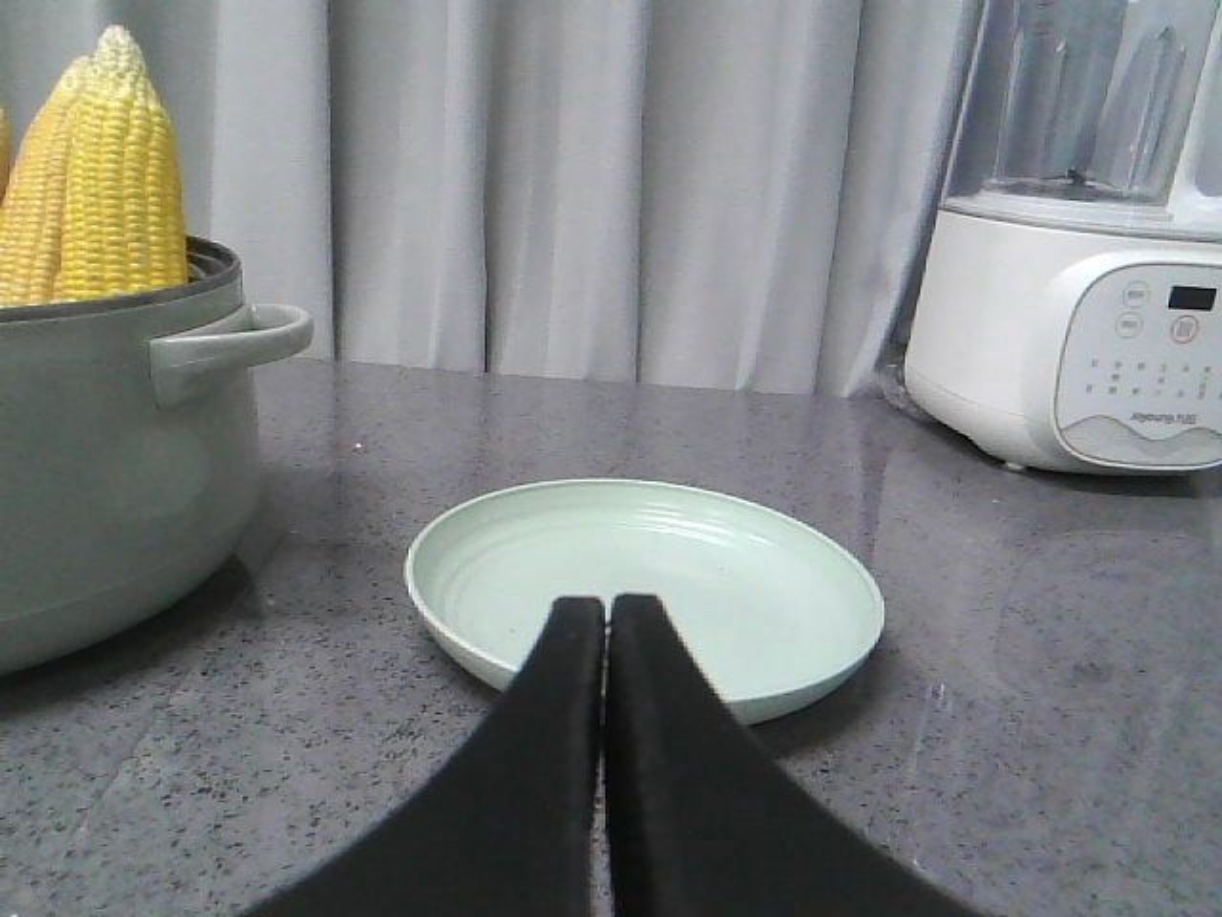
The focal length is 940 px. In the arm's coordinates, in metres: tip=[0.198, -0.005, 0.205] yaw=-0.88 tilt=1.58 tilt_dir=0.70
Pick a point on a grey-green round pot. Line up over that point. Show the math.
Grey-green round pot: pixel (128, 434)
Spot straight below the gripper: below the picture
Error right in the picture ≈ -0.160 m
Error up in the picture ≈ 0.201 m
Picture right, in the arm's axes = (cos(yaw), sin(yaw)) = (cos(-0.88), sin(-0.88)) = (0.637, -0.771)
Picture up, in the arm's axes = (-sin(yaw), cos(yaw)) = (0.771, 0.637)
Move = error right · picture right + error up · picture up = -0.160 · (0.637, -0.771) + 0.201 · (0.771, 0.637) = (0.053, 0.251) m
Target = tip + move = (0.198, -0.005) + (0.053, 0.251) = (0.251, 0.246) m
Length of the move = √(0.053² + 0.251²) = 0.257 m
Lined up already (within 0.02 m)? 0.257 ≥ 0.02, so no
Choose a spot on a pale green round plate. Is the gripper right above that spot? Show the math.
Pale green round plate: pixel (774, 610)
Spot straight below the gripper: below the picture
Error right in the picture ≈ 0.081 m
Error up in the picture ≈ 0.257 m
Picture right, in the arm's axes = (cos(yaw), sin(yaw)) = (cos(-0.88), sin(-0.88)) = (0.637, -0.771)
Picture up, in the arm's axes = (-sin(yaw), cos(yaw)) = (0.771, 0.637)
Move = error right · picture right + error up · picture up = 0.081 · (0.637, -0.771) + 0.257 · (0.771, 0.637) = (0.250, 0.101) m
Target = tip + move = (0.198, -0.005) + (0.250, 0.101) = (0.448, 0.096) m
Length of the move = √(0.250² + 0.101²) = 0.270 m
Lined up (within 0.02 m)? 0.270 ≥ 0.02, so no
